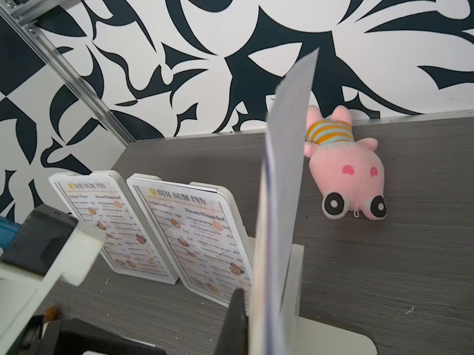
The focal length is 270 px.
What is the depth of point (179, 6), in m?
0.534
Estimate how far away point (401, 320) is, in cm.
31.6
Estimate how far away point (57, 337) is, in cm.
18.3
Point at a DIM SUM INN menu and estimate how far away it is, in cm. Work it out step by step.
Position in the image: (97, 199)
Edges: (82, 175), (157, 280)
Size in pixels = √((157 - 82)² + (280 - 175)²) = 129 px
Actual size ≈ 20.9 cm
Distance = focal length × actual size / size in pixels = 270 × 20.9 / 129 = 43.7 cm
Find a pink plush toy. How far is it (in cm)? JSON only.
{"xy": [345, 164], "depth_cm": 38.8}
